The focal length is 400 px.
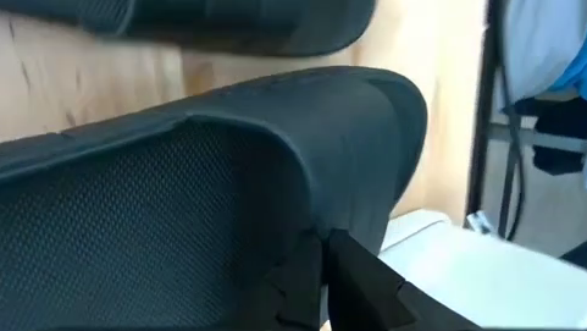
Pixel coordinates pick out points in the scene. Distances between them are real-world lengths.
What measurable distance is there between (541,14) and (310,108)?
0.643 metres

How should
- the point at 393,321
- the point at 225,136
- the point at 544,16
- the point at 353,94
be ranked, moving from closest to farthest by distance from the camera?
the point at 393,321 → the point at 225,136 → the point at 353,94 → the point at 544,16

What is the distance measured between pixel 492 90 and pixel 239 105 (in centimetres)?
28.5

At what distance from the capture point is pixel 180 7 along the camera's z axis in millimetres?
146

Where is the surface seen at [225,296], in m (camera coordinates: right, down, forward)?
(-0.025, 0.048, 0.144)

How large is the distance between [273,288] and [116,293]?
82mm

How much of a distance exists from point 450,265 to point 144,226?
19.3 centimetres

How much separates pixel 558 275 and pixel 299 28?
0.616 ft

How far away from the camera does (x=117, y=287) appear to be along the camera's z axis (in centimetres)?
12.8

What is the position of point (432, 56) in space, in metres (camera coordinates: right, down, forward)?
(0.103, -0.080, 0.294)

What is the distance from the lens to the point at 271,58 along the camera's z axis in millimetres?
220

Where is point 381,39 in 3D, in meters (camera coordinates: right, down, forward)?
(0.058, -0.083, 0.265)

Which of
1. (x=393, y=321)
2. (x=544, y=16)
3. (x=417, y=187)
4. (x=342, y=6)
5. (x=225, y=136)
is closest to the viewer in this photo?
(x=393, y=321)

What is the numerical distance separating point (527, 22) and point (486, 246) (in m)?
0.509

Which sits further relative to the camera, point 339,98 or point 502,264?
point 502,264

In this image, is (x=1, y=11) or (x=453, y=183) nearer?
(x=1, y=11)

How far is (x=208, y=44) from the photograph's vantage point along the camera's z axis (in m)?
0.197

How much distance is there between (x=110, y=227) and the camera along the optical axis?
0.122 m

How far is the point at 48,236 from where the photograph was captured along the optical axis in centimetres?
11.5

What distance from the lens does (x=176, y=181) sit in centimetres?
12.7

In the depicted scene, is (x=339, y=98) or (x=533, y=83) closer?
(x=339, y=98)

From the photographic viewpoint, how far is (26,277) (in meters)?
0.116

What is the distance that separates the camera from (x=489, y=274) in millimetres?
228
